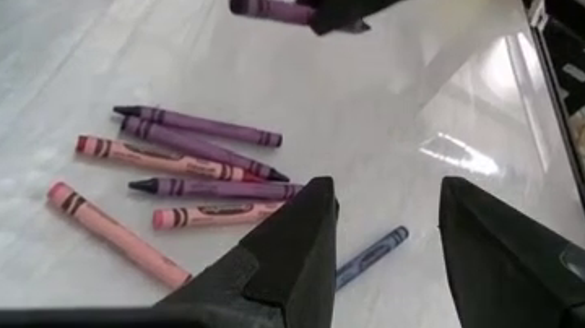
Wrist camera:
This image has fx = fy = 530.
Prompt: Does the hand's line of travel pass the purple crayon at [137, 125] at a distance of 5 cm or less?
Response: No.

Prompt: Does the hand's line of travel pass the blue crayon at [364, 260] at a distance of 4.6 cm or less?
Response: No.

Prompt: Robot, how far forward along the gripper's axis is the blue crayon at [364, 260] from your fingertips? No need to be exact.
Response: It's 6 in.

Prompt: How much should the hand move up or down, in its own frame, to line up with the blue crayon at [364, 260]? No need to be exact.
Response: Move the gripper 5 in down.

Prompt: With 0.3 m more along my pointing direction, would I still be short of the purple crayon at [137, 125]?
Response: No.

